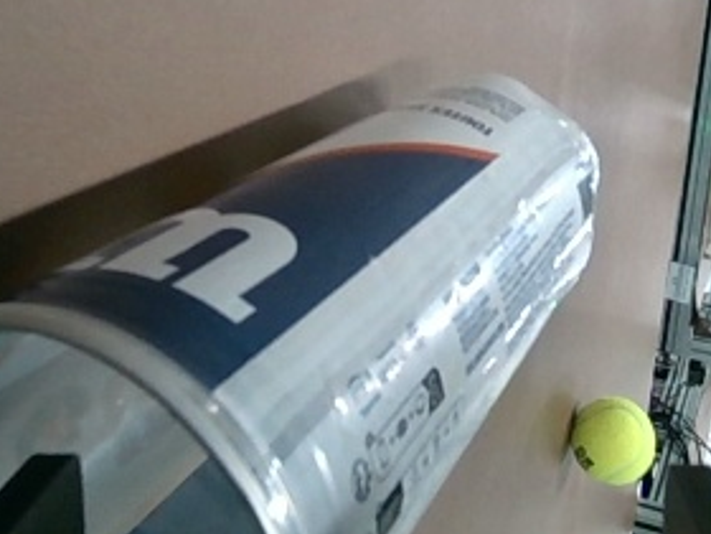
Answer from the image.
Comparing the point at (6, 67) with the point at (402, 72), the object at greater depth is the point at (402, 72).
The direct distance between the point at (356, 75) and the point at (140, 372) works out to 0.167 meters.
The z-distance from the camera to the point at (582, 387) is 0.801 meters.
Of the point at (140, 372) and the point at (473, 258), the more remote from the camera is the point at (473, 258).
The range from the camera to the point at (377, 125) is 0.231 meters.
